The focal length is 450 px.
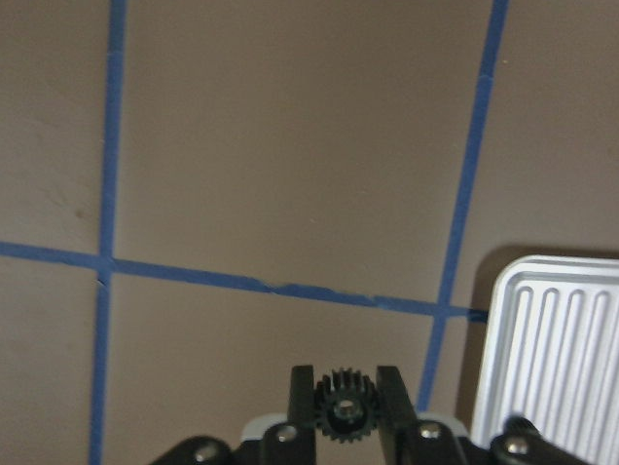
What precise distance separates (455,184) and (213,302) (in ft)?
0.612

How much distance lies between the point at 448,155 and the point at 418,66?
61 mm

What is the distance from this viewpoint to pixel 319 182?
0.993ft

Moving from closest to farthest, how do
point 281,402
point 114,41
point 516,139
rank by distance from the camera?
point 114,41
point 516,139
point 281,402

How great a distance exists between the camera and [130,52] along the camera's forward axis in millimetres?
281

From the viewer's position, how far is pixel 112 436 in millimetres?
339

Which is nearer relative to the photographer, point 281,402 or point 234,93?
point 234,93

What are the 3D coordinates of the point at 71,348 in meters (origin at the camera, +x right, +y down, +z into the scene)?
(-0.170, 0.083, 0.323)

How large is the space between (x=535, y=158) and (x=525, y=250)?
0.064m

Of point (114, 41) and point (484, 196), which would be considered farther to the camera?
point (484, 196)

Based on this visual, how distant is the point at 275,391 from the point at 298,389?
207mm

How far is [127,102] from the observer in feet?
0.945

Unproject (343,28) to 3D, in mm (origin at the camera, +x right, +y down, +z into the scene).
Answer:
(21, -128, 282)

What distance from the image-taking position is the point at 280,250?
0.312 m

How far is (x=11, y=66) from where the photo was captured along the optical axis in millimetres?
281

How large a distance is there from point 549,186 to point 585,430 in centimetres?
19.9

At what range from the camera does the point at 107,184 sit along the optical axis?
0.980 feet

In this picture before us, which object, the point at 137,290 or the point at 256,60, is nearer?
the point at 256,60

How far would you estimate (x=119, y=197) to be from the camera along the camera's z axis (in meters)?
0.301

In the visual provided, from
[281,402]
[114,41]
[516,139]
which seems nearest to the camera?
[114,41]

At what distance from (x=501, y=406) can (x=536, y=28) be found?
27.0 cm

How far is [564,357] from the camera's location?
0.336 metres

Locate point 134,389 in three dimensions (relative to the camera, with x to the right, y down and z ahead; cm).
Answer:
(-12.8, 11.5, 33.1)
